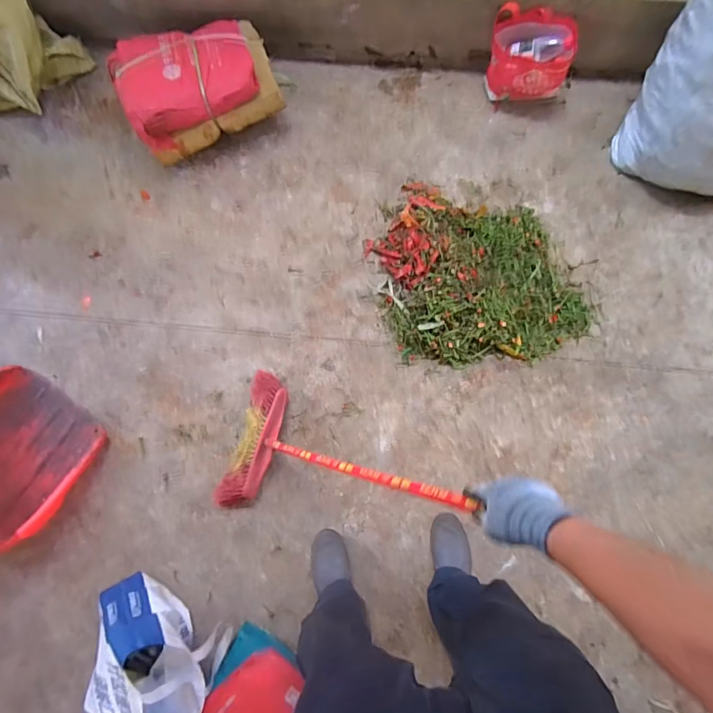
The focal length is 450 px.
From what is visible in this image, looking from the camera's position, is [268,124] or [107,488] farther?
[268,124]

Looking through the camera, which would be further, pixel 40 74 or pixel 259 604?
pixel 40 74

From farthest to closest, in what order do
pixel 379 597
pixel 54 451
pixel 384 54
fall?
pixel 384 54 > pixel 54 451 > pixel 379 597

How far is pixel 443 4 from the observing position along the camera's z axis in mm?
1280

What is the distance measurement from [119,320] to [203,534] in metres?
0.655

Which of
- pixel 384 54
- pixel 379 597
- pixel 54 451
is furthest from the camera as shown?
pixel 384 54

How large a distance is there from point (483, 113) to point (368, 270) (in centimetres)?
61.6

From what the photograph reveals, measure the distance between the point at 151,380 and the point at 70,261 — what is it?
461 millimetres

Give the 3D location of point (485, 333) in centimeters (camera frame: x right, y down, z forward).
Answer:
(35.5, -6.3, 122.8)

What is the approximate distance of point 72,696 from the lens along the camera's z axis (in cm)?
113.5

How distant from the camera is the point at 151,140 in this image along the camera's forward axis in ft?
4.312

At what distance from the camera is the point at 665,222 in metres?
1.303

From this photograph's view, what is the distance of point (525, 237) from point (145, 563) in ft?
4.470

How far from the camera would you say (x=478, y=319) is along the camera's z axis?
122.5 cm

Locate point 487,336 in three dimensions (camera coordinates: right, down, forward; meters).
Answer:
(0.362, -0.054, 1.230)

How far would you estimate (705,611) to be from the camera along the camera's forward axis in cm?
32.2

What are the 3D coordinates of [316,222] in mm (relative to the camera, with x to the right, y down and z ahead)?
(-120, -409, 1392)

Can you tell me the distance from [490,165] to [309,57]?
0.666 metres

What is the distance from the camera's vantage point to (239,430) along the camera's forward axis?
4.179 ft

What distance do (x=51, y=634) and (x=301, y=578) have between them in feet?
2.106

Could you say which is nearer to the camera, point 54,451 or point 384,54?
point 54,451

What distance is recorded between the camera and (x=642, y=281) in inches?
50.54

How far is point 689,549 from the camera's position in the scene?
1127 millimetres
